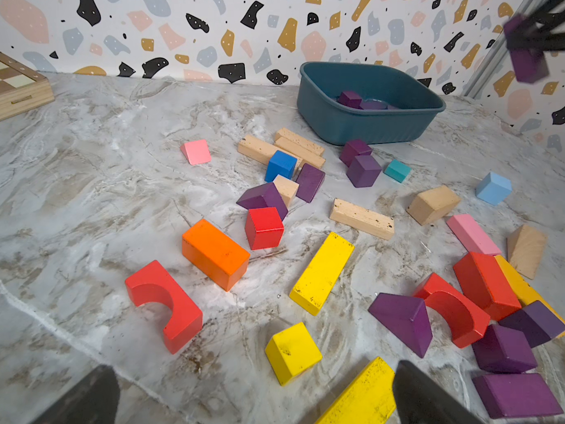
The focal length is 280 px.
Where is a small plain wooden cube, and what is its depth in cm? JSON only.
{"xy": [437, 201], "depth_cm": 34.6}
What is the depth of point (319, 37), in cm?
56.5
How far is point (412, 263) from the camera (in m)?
0.310
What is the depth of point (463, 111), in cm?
65.0
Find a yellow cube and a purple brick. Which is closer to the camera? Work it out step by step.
Yellow cube: pixel (291, 350), depth ≈ 19.6 cm
Purple brick: pixel (401, 312), depth ≈ 24.2 cm
Depths: 19.6 < 24.2
Answer: yellow cube
